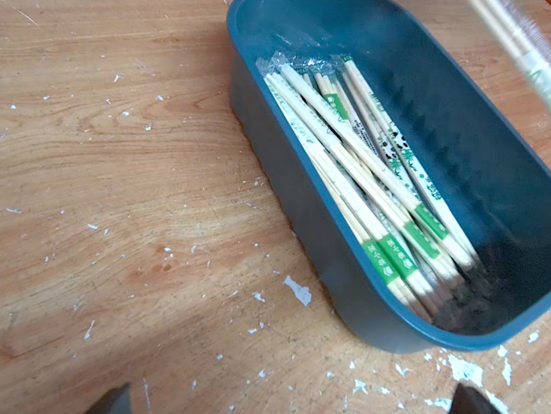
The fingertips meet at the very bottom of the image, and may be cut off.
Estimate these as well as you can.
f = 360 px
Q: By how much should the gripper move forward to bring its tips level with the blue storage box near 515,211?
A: 16.1 centimeters
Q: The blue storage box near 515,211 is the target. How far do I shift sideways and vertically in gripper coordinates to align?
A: 16.1 centimeters to the right, 3.4 centimeters down
